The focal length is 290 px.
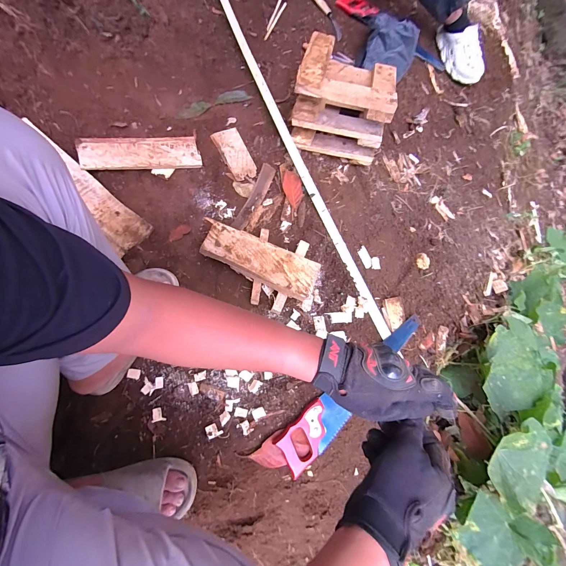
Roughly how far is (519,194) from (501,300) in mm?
1375

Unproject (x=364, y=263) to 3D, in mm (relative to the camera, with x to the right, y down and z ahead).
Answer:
(214, -51, 749)

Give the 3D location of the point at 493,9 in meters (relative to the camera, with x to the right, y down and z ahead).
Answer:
(0.892, -1.160, 1.212)

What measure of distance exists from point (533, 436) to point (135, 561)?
0.730m

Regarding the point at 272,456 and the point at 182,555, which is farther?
the point at 272,456

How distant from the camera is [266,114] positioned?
0.858 meters

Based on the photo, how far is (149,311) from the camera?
32.3 cm

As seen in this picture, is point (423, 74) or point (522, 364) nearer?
point (522, 364)

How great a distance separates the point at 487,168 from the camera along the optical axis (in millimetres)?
1010

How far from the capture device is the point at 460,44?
40.29 inches

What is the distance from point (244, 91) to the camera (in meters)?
0.861

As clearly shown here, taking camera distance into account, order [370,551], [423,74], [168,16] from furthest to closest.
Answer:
[423,74] > [168,16] > [370,551]

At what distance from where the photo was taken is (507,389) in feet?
2.353

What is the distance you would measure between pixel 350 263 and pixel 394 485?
52.8 centimetres

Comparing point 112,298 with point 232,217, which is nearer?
point 112,298

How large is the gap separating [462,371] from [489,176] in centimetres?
71.6

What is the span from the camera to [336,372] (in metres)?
0.340

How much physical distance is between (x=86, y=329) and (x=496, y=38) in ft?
5.937

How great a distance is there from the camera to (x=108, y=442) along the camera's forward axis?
59.0 cm

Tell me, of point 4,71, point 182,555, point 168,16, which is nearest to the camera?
point 182,555

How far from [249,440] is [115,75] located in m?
0.978

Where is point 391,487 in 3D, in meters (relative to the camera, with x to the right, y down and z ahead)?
(0.104, 0.198, 0.276)

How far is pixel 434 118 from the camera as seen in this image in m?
0.977
